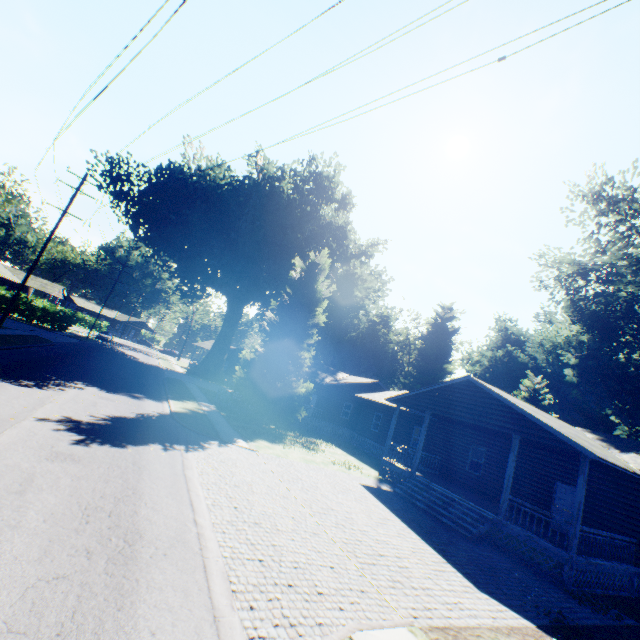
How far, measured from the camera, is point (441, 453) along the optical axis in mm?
22094

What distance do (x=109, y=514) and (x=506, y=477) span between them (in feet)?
46.9

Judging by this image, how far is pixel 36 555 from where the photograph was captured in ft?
14.5

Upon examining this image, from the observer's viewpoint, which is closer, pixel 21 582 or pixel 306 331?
pixel 21 582

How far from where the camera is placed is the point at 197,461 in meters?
10.5

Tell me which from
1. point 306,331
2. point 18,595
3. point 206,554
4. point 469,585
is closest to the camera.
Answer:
point 18,595

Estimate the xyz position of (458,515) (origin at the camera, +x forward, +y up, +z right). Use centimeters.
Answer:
(1413, -863, 612)

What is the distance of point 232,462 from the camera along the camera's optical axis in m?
11.5

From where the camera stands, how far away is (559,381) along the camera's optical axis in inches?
2152

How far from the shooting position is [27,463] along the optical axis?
6.75 m

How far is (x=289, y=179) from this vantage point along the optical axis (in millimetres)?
53062

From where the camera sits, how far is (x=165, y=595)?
4.52m

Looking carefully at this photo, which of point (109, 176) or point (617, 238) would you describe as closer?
point (617, 238)

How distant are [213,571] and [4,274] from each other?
222 feet

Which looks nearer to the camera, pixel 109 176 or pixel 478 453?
pixel 478 453

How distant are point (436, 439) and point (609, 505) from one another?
9804mm

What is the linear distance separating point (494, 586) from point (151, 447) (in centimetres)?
1089

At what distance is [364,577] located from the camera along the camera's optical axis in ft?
22.8

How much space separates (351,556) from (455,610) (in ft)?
7.81

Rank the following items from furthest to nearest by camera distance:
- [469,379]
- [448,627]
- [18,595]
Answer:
1. [469,379]
2. [448,627]
3. [18,595]

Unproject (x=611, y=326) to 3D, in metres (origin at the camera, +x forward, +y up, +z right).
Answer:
(23.52, -0.48, 21.42)

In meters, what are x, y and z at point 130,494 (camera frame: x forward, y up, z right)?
(6.93, -3.78, -4.11)

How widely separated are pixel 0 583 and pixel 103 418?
8709mm
